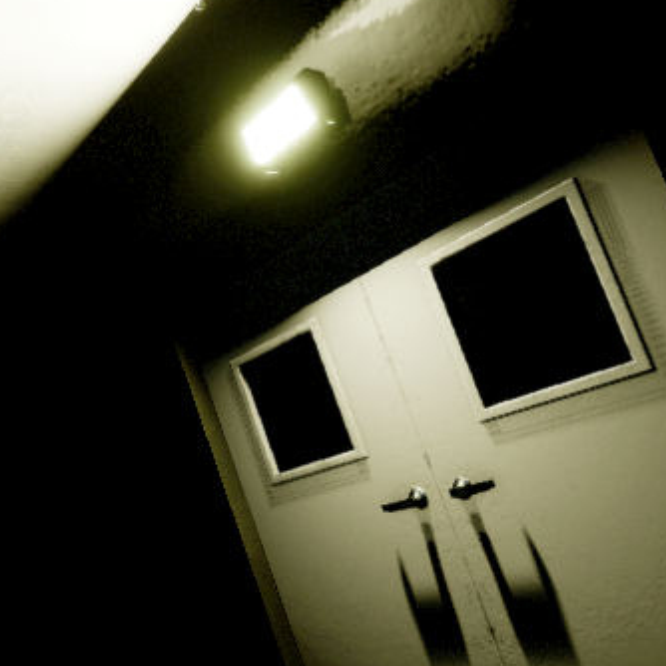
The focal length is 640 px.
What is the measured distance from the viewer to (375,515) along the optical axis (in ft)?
11.0

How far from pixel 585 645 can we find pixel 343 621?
146 centimetres

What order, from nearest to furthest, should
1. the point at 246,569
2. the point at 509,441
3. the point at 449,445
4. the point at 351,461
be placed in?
1. the point at 509,441
2. the point at 449,445
3. the point at 351,461
4. the point at 246,569

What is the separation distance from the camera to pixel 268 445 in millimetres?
3883

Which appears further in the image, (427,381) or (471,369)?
(427,381)

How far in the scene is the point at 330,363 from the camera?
3.38m

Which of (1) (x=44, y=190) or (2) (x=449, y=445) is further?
(1) (x=44, y=190)

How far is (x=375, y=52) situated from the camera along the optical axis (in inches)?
108

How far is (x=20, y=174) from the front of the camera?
12.8 feet

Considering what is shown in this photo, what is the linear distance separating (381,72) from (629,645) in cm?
260

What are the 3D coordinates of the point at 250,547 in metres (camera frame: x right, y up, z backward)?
(-0.48, -1.31, -4.01)

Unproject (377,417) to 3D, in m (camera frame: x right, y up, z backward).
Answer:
(0.25, -0.43, -3.23)

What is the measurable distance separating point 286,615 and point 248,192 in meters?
2.55

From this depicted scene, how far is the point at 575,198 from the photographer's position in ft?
7.65

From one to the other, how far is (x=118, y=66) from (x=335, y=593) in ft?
9.80

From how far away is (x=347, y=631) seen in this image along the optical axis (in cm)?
364

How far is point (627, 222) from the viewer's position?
2228 mm

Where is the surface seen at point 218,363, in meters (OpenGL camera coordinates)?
(-0.68, -0.19, -4.07)

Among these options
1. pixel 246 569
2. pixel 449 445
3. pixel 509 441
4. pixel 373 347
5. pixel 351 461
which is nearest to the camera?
pixel 509 441

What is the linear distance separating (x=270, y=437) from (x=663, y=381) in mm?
2314

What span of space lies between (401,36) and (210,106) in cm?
131

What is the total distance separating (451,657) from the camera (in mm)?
3147
